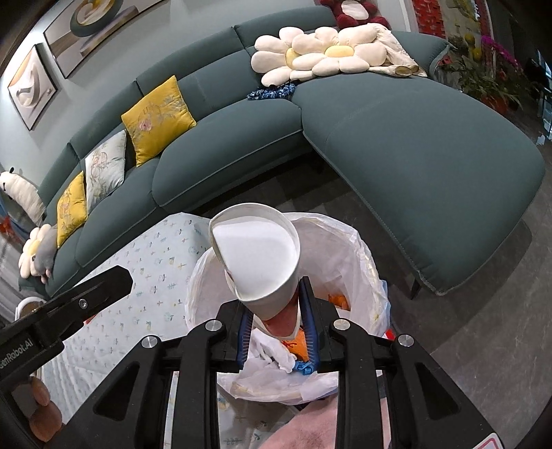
**Question:** Is the gap between the camera and the bin at (362, 263) smaller than 13 in? Return JSON.
**Answer:** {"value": true}

**Question:** For the log: distance between the surface at (303, 232) and the bin at (362, 263) (inches)? Roughly is fine. Return JSON.
**Answer:** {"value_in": 4}

**Question:** The surface at (204, 257) is further than the surface at (240, 266) by how much (inches)? Roughly is fine. Return JSON.
**Answer:** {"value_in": 8}

**Question:** What's the spatial distance between the surface at (166, 258) and the surface at (230, 143) (inches)? Roughly is fine. Return JSON.
**Answer:** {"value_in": 21}

**Question:** distance the surface at (235, 249) and the surface at (204, 257)
(in inches) Roughly is fine. Return JSON.
**Answer:** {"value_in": 9}

**Question:** Measure the straight-line distance from the surface at (240, 266) to the surface at (281, 129). (in inches) Roughly is fine. Return JSON.
**Answer:** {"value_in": 31}

